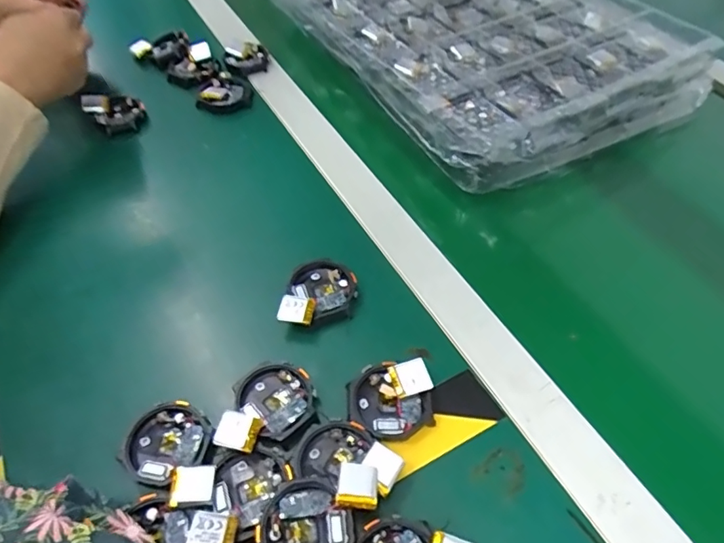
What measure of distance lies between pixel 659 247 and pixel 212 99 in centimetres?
52.7

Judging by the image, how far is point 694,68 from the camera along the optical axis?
50.0cm

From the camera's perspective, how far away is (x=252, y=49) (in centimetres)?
61.2

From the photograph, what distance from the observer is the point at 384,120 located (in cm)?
60.3

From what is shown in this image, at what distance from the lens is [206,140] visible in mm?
593

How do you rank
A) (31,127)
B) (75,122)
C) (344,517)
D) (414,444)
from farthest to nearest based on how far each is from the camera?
(75,122), (31,127), (414,444), (344,517)

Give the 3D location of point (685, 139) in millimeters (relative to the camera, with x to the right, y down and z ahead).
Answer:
(354, -145, 566)

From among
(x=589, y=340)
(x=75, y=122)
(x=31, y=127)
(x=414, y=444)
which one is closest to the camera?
(x=414, y=444)

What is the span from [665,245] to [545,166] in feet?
0.758

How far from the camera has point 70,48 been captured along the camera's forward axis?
49.1cm

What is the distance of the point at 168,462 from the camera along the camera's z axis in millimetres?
306

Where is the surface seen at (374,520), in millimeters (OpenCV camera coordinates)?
(7, 135, 281)

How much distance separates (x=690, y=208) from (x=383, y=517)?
0.520 m

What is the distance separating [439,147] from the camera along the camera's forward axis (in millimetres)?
438

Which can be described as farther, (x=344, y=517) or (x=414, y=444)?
(x=414, y=444)

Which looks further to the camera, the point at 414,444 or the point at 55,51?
the point at 55,51

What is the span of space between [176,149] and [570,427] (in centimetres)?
48.6

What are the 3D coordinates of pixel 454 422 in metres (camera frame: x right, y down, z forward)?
(0.058, 0.095, 0.326)

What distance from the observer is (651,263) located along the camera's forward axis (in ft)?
1.953

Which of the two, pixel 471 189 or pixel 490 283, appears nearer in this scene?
pixel 471 189

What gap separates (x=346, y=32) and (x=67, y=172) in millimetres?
317

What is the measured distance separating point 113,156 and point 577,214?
1.653 ft

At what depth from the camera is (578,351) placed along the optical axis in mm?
585
